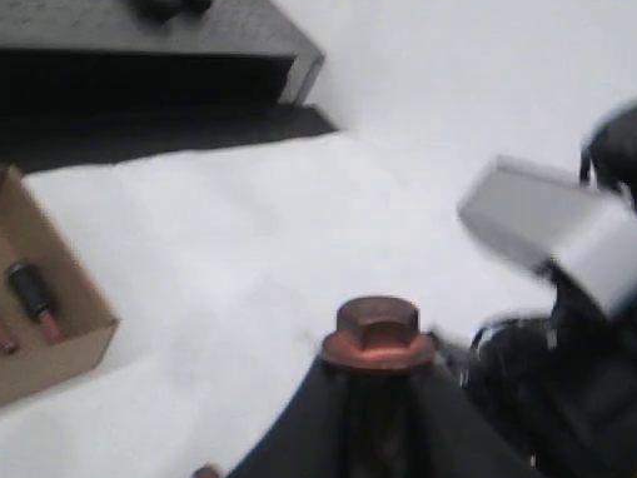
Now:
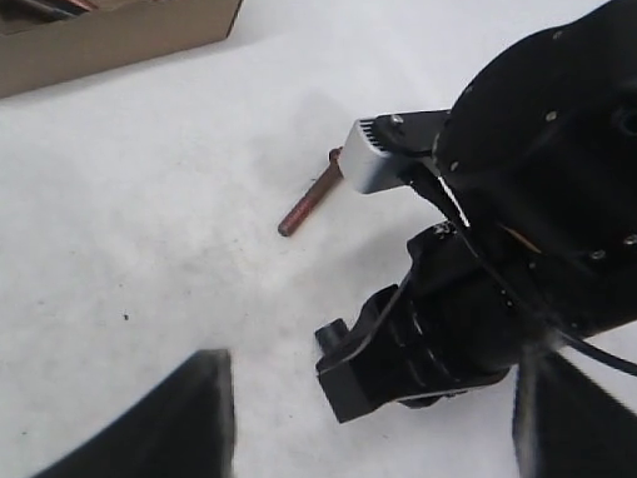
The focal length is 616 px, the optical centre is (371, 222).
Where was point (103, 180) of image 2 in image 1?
out of view
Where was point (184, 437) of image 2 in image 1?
on the gripper
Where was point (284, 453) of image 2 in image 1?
out of view
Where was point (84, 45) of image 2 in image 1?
out of view
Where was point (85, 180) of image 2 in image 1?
out of view
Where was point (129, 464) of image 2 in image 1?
on the gripper
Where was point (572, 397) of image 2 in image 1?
on the gripper
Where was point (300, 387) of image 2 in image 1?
out of view
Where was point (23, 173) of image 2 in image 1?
out of view
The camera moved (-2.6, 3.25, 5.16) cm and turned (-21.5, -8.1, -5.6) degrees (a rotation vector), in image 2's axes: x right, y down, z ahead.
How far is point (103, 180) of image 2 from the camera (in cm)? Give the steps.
Match in image 1: out of view, so can't triangulate
Estimated depth ≈ 33.4 cm
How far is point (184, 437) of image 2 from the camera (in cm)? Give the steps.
Match in image 1: it moves with the camera, so can't triangulate
Estimated depth ≈ 9.2 cm
